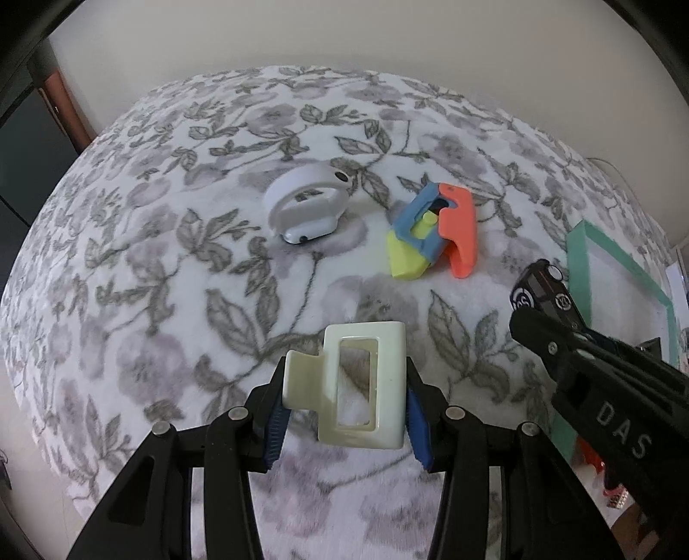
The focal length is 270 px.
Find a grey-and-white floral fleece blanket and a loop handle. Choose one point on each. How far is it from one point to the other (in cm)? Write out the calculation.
Grey-and-white floral fleece blanket: pixel (172, 279), depth ≈ 17.5 cm
Loop handle: pixel (307, 204), depth ≈ 18.5 cm
Offset in the image plane ≈ 12.0 cm
Depth offset = 18.5 - 17.5 = 1.0 cm
Straight-line distance = √(offset in the image plane² + depth offset²) = √(12.0² + 1.0²) = 12.0 cm
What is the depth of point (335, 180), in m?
0.157
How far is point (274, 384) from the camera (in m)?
0.092
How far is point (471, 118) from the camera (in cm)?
25.6
